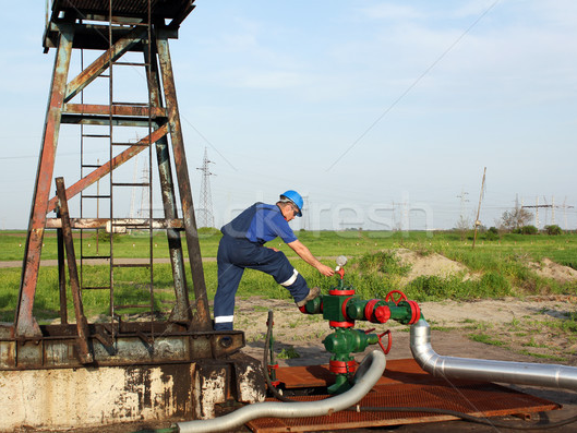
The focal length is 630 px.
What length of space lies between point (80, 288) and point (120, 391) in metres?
0.98

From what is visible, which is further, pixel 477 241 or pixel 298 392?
pixel 477 241

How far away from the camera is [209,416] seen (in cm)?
550

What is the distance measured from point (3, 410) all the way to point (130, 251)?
36.8 meters

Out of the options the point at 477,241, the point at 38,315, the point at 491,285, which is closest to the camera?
the point at 38,315

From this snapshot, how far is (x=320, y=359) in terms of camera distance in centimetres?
853

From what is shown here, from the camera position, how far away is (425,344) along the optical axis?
6.14 metres

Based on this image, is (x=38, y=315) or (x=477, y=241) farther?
(x=477, y=241)

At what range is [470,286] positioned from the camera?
15951 mm

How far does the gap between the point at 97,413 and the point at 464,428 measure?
10.1 feet

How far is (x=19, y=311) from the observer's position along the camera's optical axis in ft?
19.1

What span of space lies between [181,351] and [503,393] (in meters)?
3.11

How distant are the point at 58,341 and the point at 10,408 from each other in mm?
636

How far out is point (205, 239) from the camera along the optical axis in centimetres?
6329

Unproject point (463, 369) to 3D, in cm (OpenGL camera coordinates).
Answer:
(166, -145, -603)

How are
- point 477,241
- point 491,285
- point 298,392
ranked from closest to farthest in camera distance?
point 298,392, point 491,285, point 477,241

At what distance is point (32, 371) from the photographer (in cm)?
527

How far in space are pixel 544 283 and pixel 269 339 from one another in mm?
13243

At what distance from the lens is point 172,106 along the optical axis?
6682 millimetres

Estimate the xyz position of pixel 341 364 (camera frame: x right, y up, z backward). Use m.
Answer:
(0.50, -1.39, -5.92)

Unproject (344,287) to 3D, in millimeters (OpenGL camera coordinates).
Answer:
(545, -695, -6210)

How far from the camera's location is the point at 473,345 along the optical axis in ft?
31.2

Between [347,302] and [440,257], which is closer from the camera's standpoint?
[347,302]
